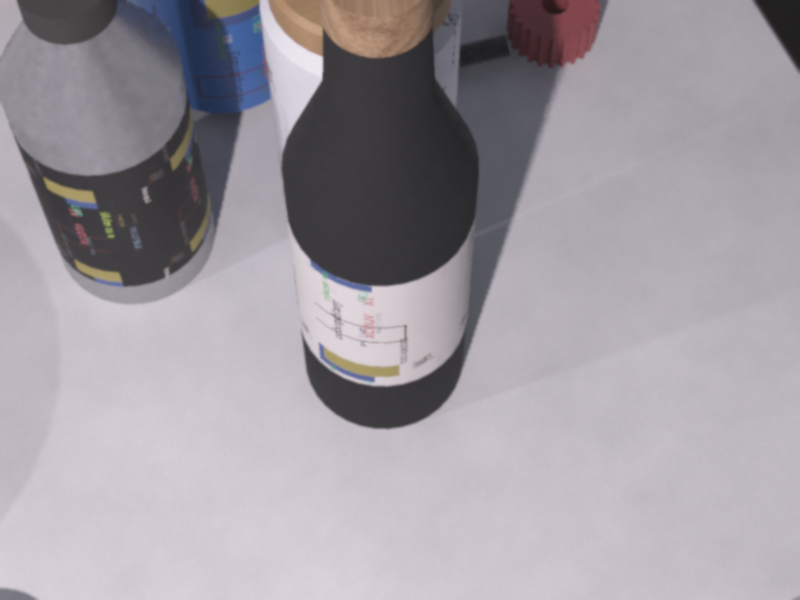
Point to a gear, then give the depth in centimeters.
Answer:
[552,29], 66.0 centimeters

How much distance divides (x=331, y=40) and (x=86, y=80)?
0.12 m

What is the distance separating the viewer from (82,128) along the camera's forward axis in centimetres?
52.0

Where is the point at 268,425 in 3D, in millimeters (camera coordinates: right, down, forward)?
(-49, 47, 601)

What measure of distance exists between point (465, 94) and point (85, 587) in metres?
0.25

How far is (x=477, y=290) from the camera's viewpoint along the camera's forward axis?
2.057ft

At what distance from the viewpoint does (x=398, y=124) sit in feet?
1.46

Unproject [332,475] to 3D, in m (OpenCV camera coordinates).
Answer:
(-0.025, 0.064, 0.593)

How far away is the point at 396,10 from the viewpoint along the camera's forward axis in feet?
1.32

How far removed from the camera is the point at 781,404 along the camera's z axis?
23.83 inches

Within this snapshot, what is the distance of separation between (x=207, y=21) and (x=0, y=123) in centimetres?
11.4

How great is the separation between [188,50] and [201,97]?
31mm

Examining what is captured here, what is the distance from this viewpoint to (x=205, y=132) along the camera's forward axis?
2.164ft

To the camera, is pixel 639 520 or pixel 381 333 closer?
pixel 381 333

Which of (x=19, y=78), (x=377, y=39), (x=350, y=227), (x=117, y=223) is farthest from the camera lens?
(x=117, y=223)

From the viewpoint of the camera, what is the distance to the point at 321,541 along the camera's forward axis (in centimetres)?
58.1

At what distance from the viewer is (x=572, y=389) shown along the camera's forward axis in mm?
608
